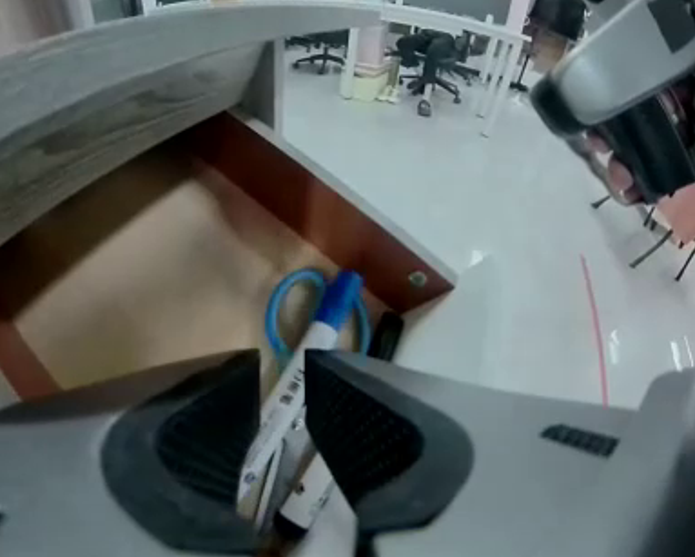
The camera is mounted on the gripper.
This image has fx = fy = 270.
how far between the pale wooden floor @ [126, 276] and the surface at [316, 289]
Roughly 121 mm
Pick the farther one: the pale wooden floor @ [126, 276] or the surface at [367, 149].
The surface at [367, 149]
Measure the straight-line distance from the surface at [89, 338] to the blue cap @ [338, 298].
Roughly 145 mm
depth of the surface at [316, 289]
Roughly 186 mm
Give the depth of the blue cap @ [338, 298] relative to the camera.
Roughly 173 mm
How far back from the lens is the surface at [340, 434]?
Roughly 104 mm
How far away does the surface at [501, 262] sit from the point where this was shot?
Roughly 1168 mm
